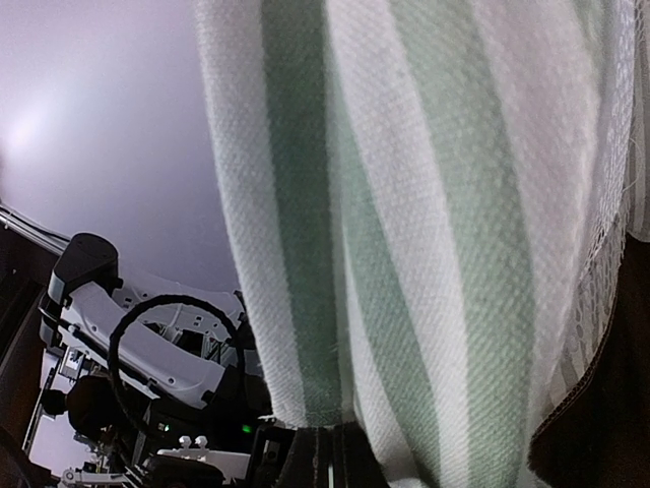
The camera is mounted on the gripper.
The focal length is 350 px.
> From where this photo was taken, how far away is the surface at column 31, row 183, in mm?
The surface at column 31, row 183 lies at roughly 527 mm from the camera.
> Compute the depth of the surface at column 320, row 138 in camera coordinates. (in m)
Seen from the camera, the surface at column 320, row 138 lies at a depth of 0.061 m.
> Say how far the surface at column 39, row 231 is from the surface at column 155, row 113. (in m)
Measured in 3D, the distance from the surface at column 39, row 231 to the surface at column 155, row 113 is 0.391 m.
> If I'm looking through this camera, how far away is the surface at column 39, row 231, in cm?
The camera sees the surface at column 39, row 231 at a depth of 57.6 cm.
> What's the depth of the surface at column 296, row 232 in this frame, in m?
Looking through the camera, the surface at column 296, row 232 is about 0.066 m away.
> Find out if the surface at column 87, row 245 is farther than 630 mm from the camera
no
